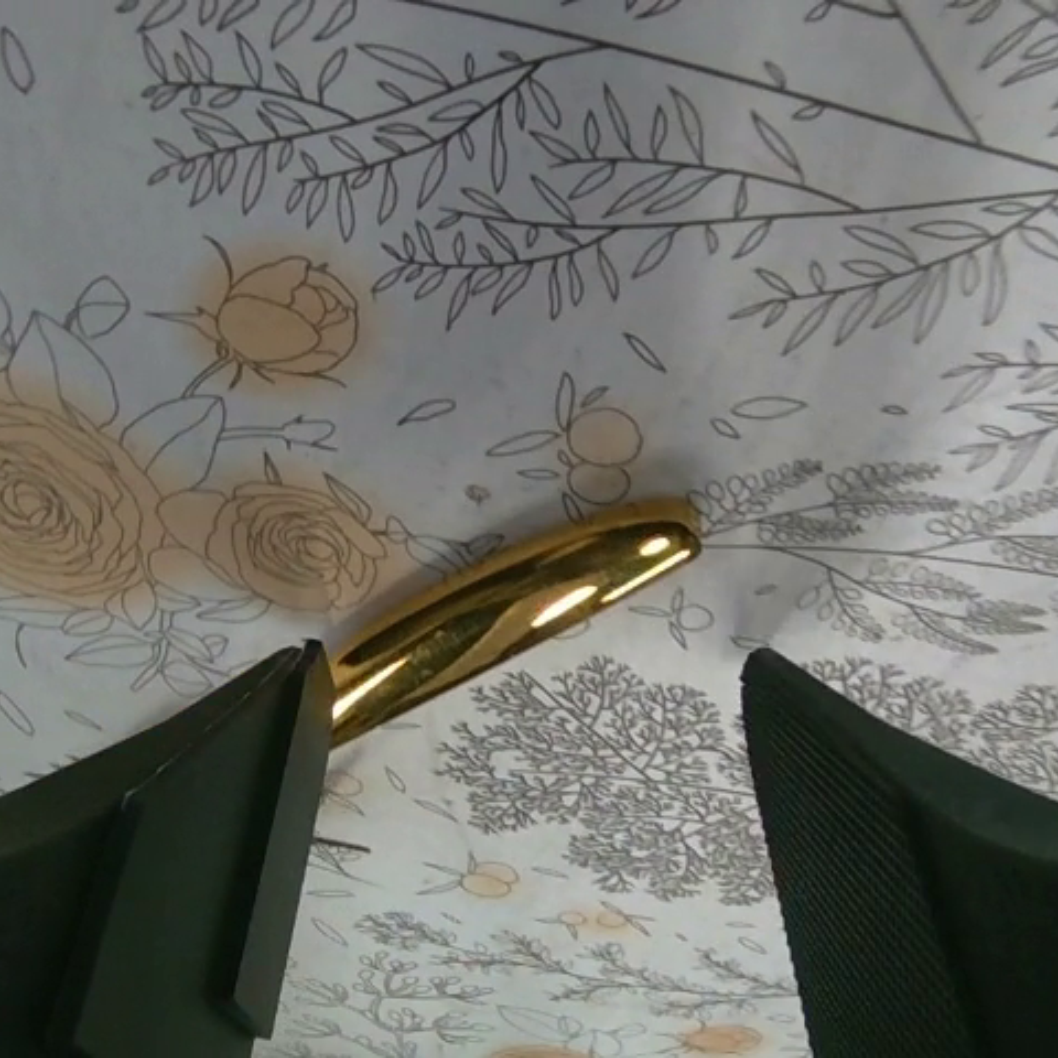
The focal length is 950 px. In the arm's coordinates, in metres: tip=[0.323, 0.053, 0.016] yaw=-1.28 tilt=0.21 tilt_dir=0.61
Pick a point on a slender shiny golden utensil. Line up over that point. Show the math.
Slender shiny golden utensil: at (563, 574)
Spot straight below the gripper: (530, 658)
Error right in the picture ≈ 0.005 m
Error up in the picture ≈ 0.016 m
Picture right, in the arm's axes = (cos(yaw), sin(yaw)) = (cos(-1.28), sin(-1.28)) = (0.287, -0.958)
Picture up, in the arm's axes = (-sin(yaw), cos(yaw)) = (0.958, 0.287)
Move = error right × picture right + error up × picture up = 0.005 × (0.287, -0.958) + 0.016 × (0.958, 0.287) = (0.017, 0.000) m
New position = tip + move = (0.323, 0.053) + (0.017, 0.000) = (0.340, 0.053) m
Distance to move = √(0.017² + 0.000²) = 0.017 m
Already lined up (within 0.02 m)? 0.017 < 0.02, so yes
